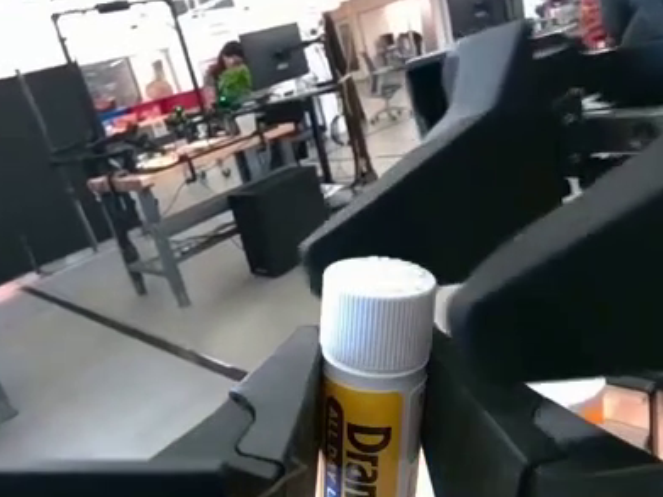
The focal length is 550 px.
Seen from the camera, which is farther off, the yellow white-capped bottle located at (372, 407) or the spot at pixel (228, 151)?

The spot at pixel (228, 151) is deeper.

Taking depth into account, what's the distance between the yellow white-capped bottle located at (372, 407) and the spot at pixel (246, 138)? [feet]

Somewhere around 12.5 feet.

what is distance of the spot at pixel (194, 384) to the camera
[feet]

That's 8.4 feet.

